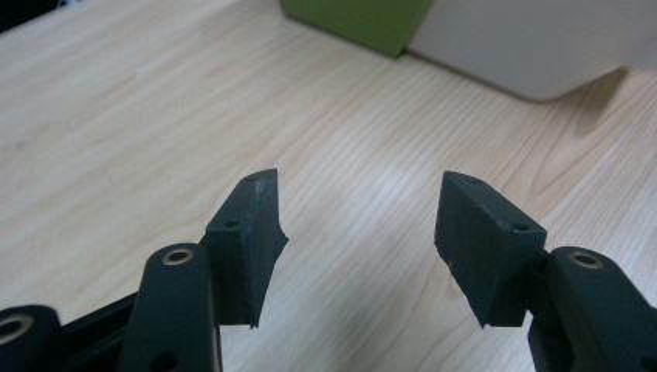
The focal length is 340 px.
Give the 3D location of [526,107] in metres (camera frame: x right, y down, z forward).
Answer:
(0.116, -0.046, 0.197)

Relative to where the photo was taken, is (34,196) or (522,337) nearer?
(522,337)

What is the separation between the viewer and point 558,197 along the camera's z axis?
0.161 meters

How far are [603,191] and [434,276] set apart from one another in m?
0.094

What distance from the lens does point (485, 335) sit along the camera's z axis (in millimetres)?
131

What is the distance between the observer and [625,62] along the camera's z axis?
6.06 inches

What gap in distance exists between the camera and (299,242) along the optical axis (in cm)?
16.4

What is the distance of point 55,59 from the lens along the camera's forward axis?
0.300 m

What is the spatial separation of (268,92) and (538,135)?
16.9cm

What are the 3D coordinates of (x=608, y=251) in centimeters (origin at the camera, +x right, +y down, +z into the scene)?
(12.0, 2.8, 14.4)

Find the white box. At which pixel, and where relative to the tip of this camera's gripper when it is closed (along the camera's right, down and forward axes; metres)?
[543, 45], offset (0.101, -0.080, 0.058)

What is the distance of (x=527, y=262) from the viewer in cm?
7.3

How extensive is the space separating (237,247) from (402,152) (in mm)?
134

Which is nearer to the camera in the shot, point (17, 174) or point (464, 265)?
point (464, 265)

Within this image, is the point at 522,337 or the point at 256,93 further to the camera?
the point at 256,93

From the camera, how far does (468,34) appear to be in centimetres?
19.5

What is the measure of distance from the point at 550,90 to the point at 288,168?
0.506 feet

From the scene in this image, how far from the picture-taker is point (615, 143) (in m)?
0.174
